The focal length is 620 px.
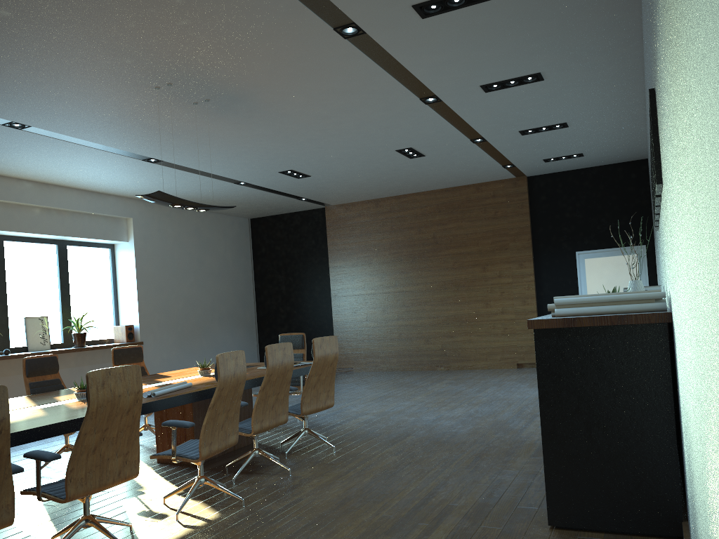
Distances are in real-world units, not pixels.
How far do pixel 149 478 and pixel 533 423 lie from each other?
3940 mm

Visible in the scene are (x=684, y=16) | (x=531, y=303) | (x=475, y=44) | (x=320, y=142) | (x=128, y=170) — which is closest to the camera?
(x=684, y=16)

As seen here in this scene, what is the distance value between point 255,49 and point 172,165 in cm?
429

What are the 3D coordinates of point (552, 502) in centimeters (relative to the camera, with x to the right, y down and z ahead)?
(113, 119, 363)

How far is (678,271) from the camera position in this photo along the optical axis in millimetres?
2089

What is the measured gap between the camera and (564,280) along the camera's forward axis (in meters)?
11.8

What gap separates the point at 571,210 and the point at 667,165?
9901 mm

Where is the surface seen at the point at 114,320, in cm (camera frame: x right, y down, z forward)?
(-457, 41, 1162)

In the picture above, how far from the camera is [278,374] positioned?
208 inches

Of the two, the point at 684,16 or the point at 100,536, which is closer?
the point at 684,16

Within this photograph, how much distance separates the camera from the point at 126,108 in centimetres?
674

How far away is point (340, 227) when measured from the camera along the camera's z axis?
13.7 m

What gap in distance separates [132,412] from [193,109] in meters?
4.19

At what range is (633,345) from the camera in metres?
3.44

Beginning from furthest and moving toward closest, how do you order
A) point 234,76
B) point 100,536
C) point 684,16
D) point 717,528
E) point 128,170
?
point 128,170, point 234,76, point 100,536, point 717,528, point 684,16

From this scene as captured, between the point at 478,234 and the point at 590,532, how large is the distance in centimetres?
930

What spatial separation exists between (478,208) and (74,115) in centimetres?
783

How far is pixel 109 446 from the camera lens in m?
3.75

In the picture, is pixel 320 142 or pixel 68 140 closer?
pixel 68 140

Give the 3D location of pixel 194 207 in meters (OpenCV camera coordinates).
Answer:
(-1.69, -0.93, 6.39)

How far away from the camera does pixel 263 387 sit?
5149 millimetres

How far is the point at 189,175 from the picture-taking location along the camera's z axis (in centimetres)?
1001
